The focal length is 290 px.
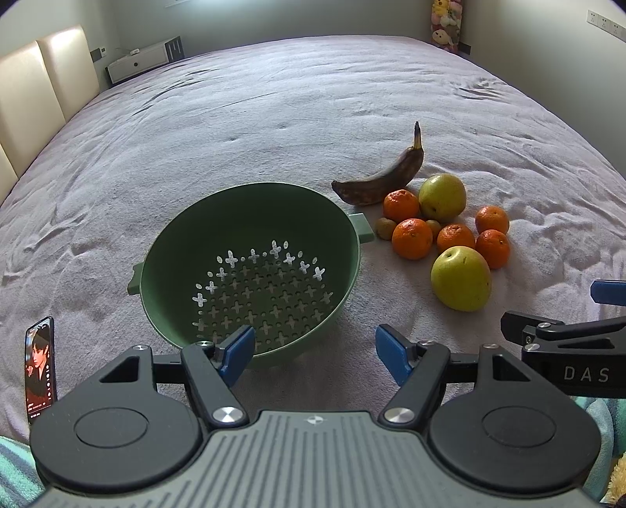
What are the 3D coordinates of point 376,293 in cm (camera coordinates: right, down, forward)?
(6.6, 3.4, 30.0)

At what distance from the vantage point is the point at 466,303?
0.854 feet

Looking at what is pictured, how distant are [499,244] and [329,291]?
8.15 inches

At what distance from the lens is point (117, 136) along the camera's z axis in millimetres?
647

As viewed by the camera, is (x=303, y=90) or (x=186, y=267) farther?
(x=303, y=90)

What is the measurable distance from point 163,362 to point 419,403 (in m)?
0.084

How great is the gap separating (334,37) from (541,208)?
1404 millimetres

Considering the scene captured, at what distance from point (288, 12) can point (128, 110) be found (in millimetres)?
1611

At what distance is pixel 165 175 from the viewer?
18.51 inches

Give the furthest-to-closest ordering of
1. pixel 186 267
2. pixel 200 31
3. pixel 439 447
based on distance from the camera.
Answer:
1. pixel 200 31
2. pixel 186 267
3. pixel 439 447

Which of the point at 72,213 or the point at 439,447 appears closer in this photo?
the point at 439,447

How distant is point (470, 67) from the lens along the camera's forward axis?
2.937 feet

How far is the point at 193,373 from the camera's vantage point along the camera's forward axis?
0.260 feet

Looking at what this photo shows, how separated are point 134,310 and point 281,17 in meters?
2.300

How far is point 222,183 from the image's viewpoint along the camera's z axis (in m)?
0.434

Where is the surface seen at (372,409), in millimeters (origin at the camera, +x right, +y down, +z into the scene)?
(51, 130, 229)

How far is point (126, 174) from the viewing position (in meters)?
0.493

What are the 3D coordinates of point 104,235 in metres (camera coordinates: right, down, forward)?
(-0.340, -0.041, 0.384)

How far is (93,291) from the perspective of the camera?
32.1cm

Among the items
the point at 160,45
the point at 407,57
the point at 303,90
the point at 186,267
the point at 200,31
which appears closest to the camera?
the point at 186,267

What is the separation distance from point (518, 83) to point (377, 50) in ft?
4.274

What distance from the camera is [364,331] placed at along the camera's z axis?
0.903 feet

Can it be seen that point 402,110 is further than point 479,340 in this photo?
Yes
